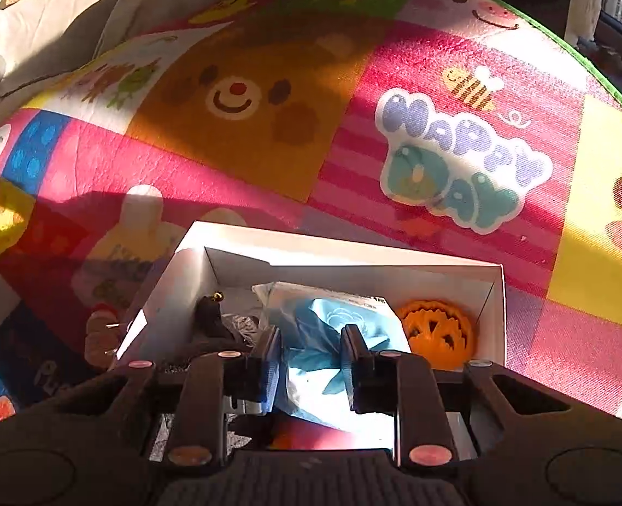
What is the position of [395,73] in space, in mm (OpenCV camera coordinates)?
(70, -147, 308)

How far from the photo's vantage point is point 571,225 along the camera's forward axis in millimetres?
268

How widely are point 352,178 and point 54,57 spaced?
1.119 m

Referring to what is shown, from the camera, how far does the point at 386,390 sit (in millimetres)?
94

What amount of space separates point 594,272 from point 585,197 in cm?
6.2

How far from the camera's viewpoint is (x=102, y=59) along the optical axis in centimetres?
46.3

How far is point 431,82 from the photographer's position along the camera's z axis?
0.302 metres

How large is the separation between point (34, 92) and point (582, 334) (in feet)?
4.217

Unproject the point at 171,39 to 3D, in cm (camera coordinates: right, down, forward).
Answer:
(-16.8, -25.7, 42.3)

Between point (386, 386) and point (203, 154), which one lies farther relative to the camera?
point (203, 154)

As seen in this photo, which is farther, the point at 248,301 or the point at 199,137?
the point at 199,137

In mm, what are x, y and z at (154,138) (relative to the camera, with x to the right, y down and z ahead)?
(-140, -102, 337)

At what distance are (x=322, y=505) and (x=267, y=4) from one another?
0.495 meters

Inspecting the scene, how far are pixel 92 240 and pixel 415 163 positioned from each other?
11.47 inches

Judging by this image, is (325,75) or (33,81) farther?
(33,81)

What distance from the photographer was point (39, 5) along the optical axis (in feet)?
2.769

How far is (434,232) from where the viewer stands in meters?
0.287

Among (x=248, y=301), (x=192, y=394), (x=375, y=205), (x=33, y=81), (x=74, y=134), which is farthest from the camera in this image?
(x=33, y=81)

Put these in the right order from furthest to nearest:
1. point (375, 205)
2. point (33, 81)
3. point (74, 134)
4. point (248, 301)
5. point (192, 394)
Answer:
point (33, 81), point (74, 134), point (375, 205), point (248, 301), point (192, 394)

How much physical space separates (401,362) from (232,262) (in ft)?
0.600

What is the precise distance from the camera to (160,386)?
0.083m

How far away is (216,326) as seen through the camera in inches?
9.56

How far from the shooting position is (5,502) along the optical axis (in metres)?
0.037
